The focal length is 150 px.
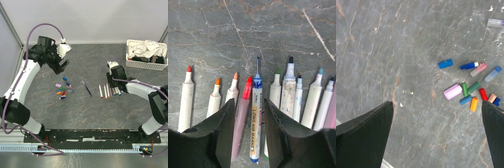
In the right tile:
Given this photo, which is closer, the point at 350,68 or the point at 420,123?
the point at 420,123

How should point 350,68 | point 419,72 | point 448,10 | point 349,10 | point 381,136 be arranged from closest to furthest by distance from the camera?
point 381,136 → point 448,10 → point 419,72 → point 349,10 → point 350,68

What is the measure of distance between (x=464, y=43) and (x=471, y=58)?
37mm

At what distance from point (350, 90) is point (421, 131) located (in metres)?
0.235

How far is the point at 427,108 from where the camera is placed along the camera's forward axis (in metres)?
0.394

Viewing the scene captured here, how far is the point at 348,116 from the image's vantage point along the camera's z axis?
0.482m

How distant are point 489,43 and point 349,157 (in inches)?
12.85

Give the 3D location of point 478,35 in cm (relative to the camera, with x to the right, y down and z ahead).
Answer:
(12.9, -10.6, 32.0)

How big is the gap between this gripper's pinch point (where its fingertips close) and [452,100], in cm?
23.0

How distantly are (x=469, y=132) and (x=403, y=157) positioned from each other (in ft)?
0.692

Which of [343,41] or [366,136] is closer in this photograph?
[366,136]

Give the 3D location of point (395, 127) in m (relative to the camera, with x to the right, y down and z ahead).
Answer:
(-0.067, 0.123, 0.437)

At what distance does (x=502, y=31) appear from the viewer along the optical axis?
0.303 meters

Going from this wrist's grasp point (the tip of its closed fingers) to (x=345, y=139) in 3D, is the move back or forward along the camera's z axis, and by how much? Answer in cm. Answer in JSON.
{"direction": "back", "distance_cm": 7.1}

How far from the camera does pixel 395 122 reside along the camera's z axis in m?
0.433

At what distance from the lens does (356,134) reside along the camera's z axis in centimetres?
8.7

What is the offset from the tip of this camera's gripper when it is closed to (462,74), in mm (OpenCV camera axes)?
(84, -41, 200)

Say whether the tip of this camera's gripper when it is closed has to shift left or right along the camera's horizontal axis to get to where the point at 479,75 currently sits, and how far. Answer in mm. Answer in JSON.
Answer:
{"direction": "right", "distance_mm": 120}

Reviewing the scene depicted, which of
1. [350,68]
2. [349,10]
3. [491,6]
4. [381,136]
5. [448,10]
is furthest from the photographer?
[350,68]

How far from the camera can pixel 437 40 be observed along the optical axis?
0.351 metres

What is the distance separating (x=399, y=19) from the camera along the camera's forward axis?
1.215 feet

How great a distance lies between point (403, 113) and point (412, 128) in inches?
1.89

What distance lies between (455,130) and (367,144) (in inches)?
12.54

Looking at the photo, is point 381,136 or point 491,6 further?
point 491,6

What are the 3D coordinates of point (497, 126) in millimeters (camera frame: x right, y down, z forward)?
(55, 30, 101)

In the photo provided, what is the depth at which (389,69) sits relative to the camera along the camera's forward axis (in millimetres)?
406

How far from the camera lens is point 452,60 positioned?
0.349 metres
